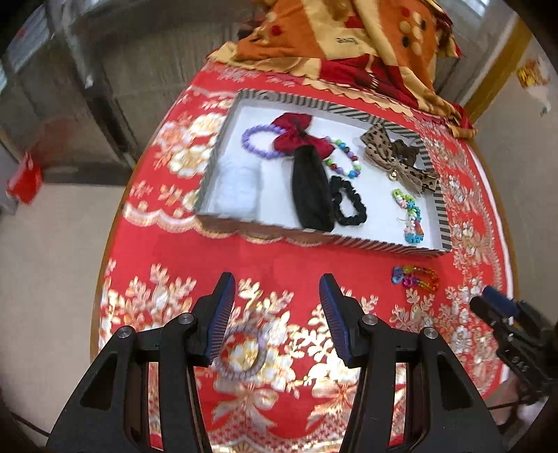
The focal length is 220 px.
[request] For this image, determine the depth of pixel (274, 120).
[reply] Approx. 29.9 cm.
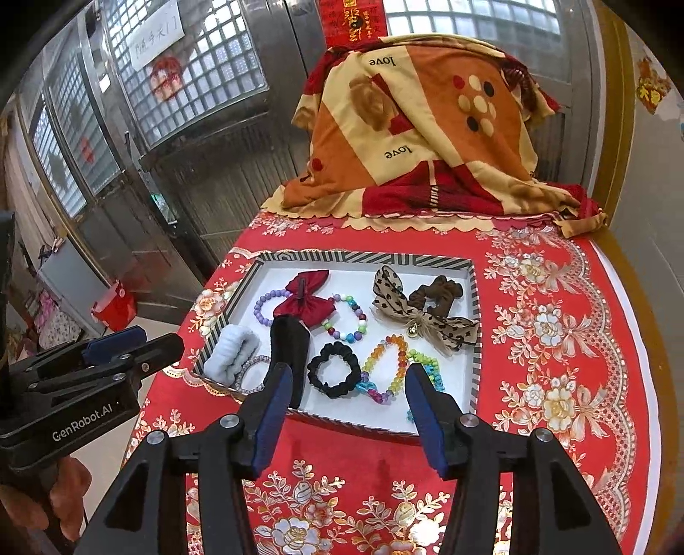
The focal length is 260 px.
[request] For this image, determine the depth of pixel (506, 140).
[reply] Approx. 40.6 cm.
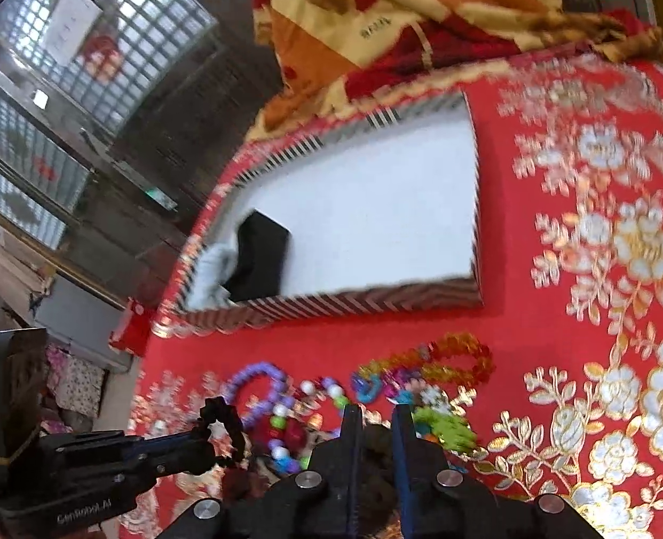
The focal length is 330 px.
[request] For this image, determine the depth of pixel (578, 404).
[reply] Approx. 12.5 cm.
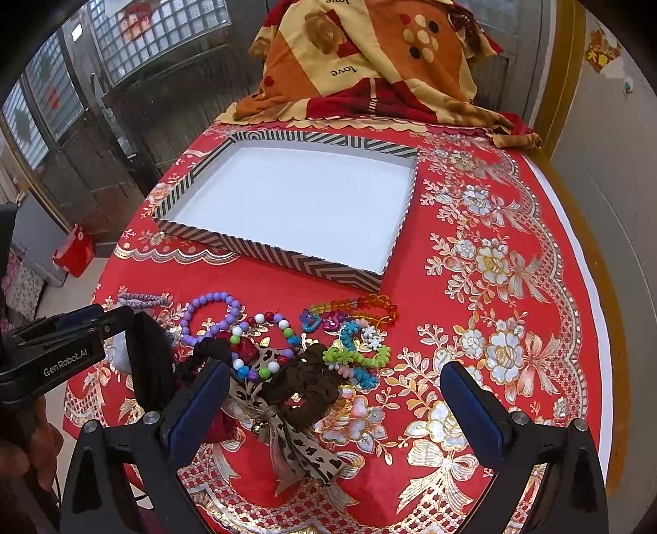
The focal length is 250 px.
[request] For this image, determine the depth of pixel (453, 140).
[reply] Approx. 38.3 cm.
